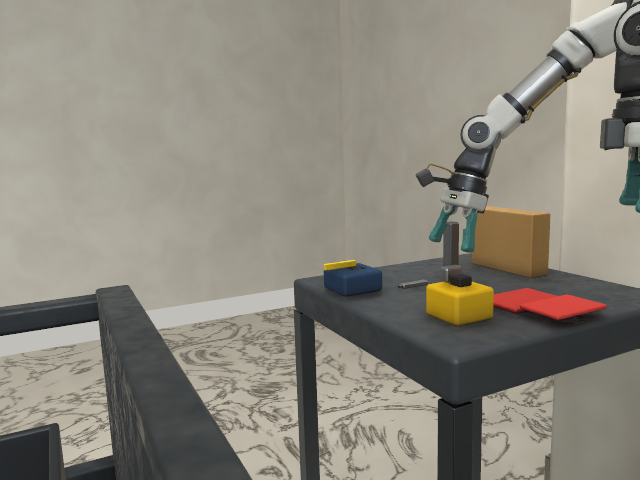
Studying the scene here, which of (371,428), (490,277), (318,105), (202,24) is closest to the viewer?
(490,277)

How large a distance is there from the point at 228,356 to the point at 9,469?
278.5cm

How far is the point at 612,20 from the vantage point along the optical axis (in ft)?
2.77

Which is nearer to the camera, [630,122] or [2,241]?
[630,122]

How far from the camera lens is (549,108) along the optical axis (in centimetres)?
256.6

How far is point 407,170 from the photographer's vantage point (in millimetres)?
3634

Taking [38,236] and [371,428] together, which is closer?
[371,428]

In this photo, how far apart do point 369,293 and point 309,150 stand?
3.29m

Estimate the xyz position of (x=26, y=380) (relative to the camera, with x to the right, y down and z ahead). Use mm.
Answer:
(-1522, 728, 2763)

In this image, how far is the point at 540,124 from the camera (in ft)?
8.60

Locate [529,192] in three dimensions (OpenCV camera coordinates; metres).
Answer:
(1.072, -0.243, 2.726)

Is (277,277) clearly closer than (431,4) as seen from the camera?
No

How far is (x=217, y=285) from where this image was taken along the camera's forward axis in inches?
163.16

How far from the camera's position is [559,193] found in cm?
256.6

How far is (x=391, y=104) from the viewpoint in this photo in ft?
12.21

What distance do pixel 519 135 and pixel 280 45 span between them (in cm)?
213.5

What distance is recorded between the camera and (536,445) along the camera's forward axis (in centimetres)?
202.2

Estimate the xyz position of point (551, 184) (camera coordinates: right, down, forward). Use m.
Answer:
(1.130, -0.271, 2.601)

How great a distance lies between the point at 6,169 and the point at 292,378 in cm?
230.4

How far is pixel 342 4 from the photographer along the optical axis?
13.661ft

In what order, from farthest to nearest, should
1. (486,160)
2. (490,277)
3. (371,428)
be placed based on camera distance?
(371,428) → (490,277) → (486,160)

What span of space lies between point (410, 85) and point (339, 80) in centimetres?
101.4

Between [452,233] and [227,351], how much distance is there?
6.853ft
